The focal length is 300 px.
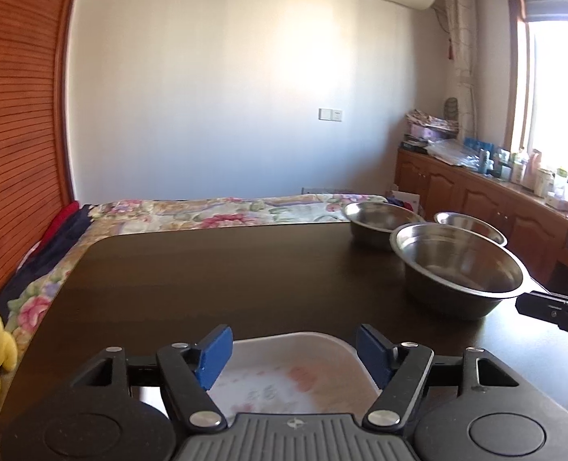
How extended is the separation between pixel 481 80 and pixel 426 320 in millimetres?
2185

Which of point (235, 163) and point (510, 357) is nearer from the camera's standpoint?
point (510, 357)

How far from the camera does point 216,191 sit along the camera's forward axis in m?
2.12

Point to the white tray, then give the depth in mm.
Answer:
[293,379], 198 mm

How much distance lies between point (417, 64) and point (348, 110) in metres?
0.73

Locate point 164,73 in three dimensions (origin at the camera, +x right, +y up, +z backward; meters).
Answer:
(-0.806, 1.080, -1.729)

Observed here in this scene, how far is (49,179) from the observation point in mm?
885

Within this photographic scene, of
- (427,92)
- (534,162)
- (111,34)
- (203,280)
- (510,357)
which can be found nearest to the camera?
(510,357)

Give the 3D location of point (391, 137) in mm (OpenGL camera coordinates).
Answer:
(825, 743, -2170)

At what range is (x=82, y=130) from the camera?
5.690 feet

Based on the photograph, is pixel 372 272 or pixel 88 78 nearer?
pixel 372 272

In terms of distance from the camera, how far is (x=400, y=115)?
6.929ft

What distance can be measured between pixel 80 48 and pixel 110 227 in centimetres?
159.2

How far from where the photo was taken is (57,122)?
884 mm

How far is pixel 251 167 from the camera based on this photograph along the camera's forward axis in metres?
2.10

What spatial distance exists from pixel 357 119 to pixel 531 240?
146.5 cm

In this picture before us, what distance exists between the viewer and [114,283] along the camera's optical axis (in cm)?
31.9

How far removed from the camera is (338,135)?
2110 mm
